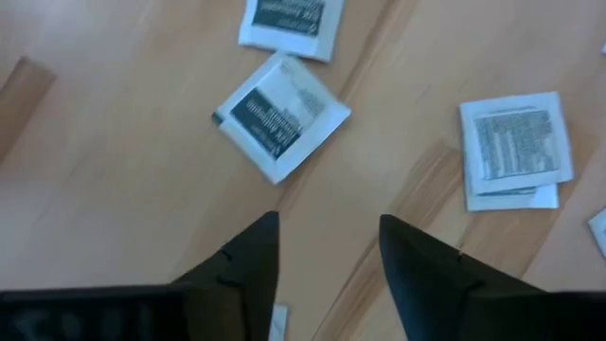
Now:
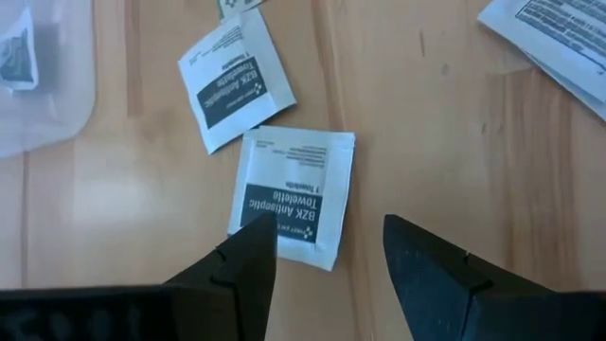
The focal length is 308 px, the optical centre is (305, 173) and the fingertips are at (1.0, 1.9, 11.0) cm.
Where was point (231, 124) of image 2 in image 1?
[272, 37]
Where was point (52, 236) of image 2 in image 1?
out of view
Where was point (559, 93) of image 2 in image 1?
[459, 176]
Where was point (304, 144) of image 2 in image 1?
[314, 93]
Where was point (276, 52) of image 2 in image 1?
[340, 16]
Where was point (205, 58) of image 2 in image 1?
out of view
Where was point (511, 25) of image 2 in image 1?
[469, 122]
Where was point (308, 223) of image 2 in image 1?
[280, 146]
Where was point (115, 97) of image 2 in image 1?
out of view
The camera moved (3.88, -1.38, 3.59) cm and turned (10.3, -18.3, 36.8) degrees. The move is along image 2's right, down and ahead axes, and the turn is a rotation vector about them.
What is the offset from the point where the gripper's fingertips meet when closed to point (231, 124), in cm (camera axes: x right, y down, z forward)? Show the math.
In image 1: (272, 37)
Lens distortion: small
With the camera's turn undone = (272, 37) rotated by (-10.3, 18.3, -36.8) degrees = (310, 111)
Disparity in x = 310 - 231 = 79 px
Pixels from centre = 310 - 305 = 5 px
Depth = (focal length · move right - pixels from centre · move ahead) / disparity = (308 · 3.88 - 5 · 3.59) / 79 = (1195.04 - 17.95) / 79 = 1177.09 / 79 = 14.9 cm
Right of the camera = (x - centre x) · depth / focal length = (231 - 305) · 14.9 / 308 = -3.6 cm
Down from the camera = (y - centre y) · depth / focal length = (124 - 173) · 14.9 / 308 = -2.4 cm
Offset = (right, down, depth) - fingertips = (-3.6, -2.4, 14.9) - (1.0, 1.9, 11.0) = (-4.6, -4.3, 3.9) cm
Between the fingers? no
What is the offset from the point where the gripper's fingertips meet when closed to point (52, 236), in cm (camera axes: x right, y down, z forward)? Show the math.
In image 1: out of view, so can't triangulate
Depth by eye ≈ 18.8 cm
Right of the camera ≈ -15.7 cm
Down from the camera ≈ 3.9 cm
Offset = (right, down, depth) - fingertips = (-15.7, 3.9, 18.8) - (1.0, 1.9, 11.0) = (-16.7, 2.0, 7.8) cm
Between the fingers? no
